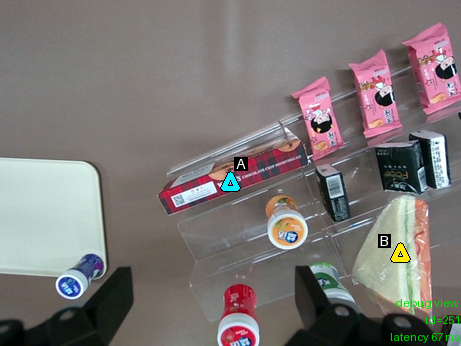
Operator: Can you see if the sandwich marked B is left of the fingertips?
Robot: no
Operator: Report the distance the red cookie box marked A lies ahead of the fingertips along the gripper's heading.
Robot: approx. 27.9 cm
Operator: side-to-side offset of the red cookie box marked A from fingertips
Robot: right 0.4 cm
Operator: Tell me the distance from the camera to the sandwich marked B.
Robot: approx. 33.0 cm
